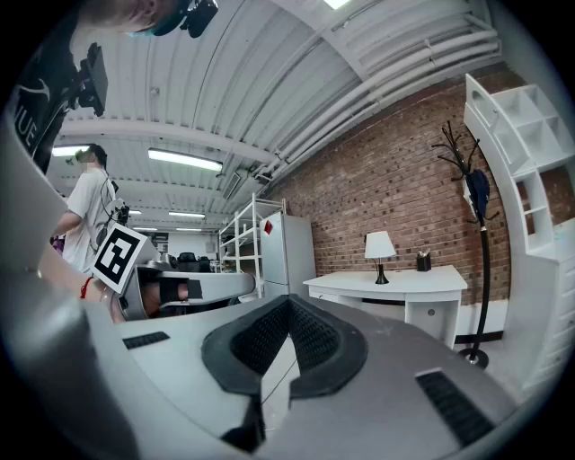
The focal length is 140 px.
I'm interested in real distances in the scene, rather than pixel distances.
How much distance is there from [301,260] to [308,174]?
1343mm

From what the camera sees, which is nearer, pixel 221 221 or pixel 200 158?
pixel 200 158

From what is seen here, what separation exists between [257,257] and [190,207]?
414.1 cm

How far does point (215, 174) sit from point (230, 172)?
1.296ft

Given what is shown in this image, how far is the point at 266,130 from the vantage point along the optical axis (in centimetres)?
187.4

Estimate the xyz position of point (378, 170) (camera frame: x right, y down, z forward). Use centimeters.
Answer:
(97.4, -62.5, 124.3)

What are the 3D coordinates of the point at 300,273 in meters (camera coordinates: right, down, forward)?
(0.148, 0.554, 1.600)

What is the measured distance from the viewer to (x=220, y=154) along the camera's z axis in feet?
7.224

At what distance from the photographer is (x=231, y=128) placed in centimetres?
173.0

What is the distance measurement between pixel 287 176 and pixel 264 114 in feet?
3.885

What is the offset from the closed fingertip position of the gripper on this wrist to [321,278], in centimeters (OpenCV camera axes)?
(34.7, 46.6, 123.3)

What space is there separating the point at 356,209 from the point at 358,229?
0.755 feet

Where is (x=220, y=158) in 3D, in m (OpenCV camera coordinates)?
(-1.318, -1.354, 2.311)

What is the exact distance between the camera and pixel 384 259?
1.184m

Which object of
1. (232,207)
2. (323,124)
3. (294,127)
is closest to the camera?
(323,124)

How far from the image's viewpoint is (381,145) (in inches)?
47.00

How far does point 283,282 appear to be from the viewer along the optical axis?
4.827ft

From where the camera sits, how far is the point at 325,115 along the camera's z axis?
4.194 feet

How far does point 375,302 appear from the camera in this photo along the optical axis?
115.2 centimetres

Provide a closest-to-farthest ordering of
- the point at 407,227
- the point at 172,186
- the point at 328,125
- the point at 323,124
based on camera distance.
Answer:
the point at 407,227, the point at 328,125, the point at 323,124, the point at 172,186

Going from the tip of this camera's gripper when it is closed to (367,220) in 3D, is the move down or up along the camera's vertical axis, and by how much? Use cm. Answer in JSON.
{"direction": "up", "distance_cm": 13.5}

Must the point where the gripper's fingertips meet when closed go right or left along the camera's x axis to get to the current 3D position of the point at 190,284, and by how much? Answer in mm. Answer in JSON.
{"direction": "left", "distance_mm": 91}

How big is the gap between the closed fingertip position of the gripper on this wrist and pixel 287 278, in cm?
145.2

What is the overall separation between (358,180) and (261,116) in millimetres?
1604

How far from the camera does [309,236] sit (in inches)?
72.39

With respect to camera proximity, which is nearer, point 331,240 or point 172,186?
point 331,240

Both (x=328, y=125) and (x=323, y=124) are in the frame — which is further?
(x=323, y=124)
